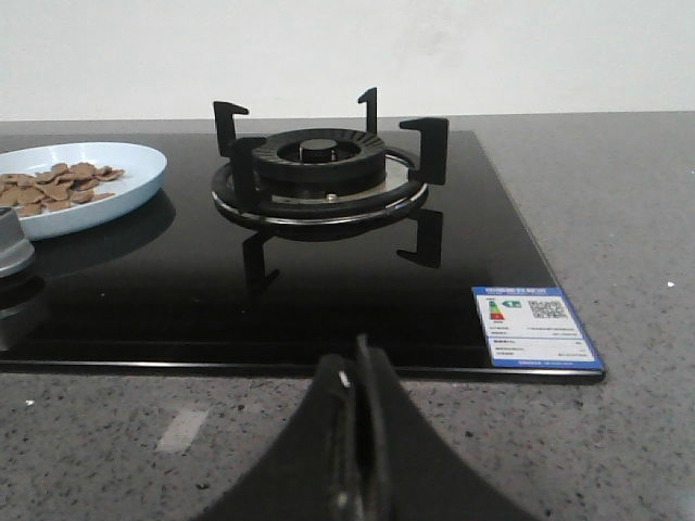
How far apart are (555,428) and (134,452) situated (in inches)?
6.34

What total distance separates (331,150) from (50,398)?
0.270 metres

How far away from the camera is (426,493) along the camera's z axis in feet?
0.216

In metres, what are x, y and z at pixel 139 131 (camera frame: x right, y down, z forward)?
(-0.252, -0.143, 0.663)

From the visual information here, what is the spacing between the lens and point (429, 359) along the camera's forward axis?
0.776ft

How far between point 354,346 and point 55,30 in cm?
64.8

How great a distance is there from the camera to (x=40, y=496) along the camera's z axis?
18.7 centimetres

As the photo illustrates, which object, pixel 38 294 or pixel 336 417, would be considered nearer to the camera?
pixel 336 417

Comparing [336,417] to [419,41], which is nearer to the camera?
[336,417]

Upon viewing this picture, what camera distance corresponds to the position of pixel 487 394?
225 mm

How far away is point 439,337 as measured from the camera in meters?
0.252

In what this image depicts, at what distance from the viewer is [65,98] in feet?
2.360

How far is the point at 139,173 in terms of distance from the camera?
18.29 inches

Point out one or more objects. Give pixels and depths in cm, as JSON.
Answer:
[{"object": "countertop", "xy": [608, 217], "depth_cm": 38.6}, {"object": "empty burner", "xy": [318, 174], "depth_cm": 39.0}]

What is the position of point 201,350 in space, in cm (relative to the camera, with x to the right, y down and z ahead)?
(-6.6, 4.8, 25.0)

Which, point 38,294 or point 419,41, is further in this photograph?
point 419,41

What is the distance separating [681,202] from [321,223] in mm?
273

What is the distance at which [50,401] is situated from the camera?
0.230 m
